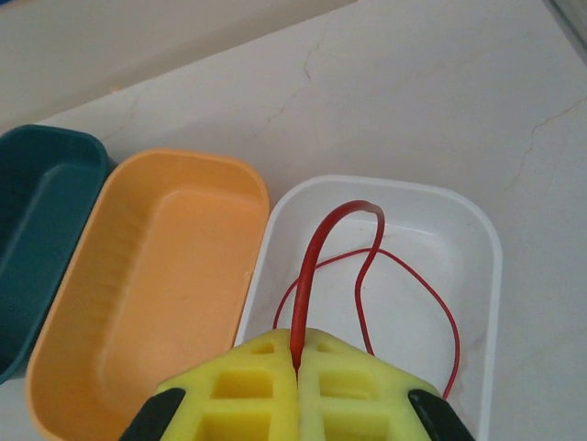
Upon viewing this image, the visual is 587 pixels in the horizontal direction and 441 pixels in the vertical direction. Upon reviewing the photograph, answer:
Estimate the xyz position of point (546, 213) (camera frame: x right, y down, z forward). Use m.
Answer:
(0.207, -0.006, 0.290)

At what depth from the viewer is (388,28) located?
386 mm

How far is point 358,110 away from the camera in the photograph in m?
0.362

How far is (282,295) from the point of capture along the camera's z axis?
0.311 metres

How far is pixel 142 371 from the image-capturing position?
12.83 inches

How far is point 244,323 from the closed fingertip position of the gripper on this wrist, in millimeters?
169

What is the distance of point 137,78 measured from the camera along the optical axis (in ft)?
1.491

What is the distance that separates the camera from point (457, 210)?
25.5 centimetres

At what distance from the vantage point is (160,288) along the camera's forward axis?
1.143 feet

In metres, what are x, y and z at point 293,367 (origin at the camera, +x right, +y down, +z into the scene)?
(0.000, 0.029, 0.072)

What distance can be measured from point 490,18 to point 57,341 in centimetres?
50.5

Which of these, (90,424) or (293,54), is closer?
(90,424)

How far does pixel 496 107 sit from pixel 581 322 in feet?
0.633

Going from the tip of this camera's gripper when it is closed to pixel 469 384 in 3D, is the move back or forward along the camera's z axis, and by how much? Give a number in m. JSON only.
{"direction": "forward", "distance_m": 0.148}

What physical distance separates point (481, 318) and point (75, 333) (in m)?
0.328

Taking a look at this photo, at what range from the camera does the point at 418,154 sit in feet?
1.090

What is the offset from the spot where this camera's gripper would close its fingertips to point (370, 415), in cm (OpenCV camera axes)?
(1.2, -0.2, -3.5)

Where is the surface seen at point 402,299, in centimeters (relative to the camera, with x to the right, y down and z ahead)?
(9.0, 6.4, 29.3)

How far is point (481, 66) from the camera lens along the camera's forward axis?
1.133 feet

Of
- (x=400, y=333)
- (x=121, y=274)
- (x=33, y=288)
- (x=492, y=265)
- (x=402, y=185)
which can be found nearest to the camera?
(x=492, y=265)

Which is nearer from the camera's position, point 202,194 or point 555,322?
point 555,322

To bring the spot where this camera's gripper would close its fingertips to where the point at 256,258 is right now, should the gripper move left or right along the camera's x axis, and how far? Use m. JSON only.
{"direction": "left", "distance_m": 0.028}

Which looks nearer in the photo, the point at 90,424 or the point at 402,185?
the point at 402,185

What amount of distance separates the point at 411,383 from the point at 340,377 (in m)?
0.014

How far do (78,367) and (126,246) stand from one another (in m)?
0.115

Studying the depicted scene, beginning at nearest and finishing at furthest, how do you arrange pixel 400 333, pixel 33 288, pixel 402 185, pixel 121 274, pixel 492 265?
pixel 492 265 → pixel 402 185 → pixel 400 333 → pixel 121 274 → pixel 33 288

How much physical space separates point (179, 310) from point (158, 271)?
0.047 m
